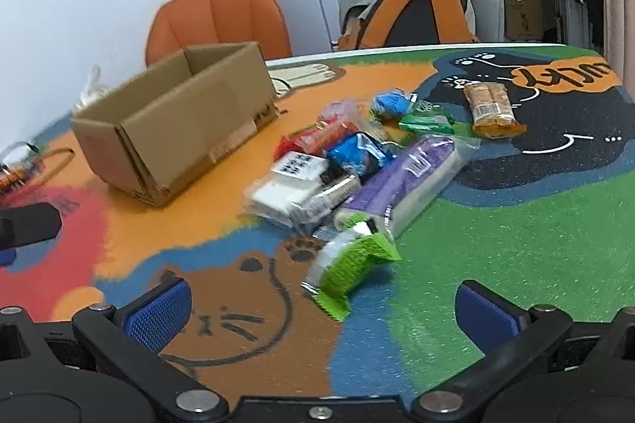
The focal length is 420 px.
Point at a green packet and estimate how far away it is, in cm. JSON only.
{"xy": [348, 266], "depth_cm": 24.8}
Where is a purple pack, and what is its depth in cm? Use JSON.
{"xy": [406, 177], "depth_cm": 30.3}
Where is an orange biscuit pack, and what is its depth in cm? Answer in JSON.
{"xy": [492, 105], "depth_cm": 37.1}
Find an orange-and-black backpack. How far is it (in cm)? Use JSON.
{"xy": [412, 11], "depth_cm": 89.9}
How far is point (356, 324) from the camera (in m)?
0.239
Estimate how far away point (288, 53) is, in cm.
124.7
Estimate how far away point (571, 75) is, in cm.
44.6
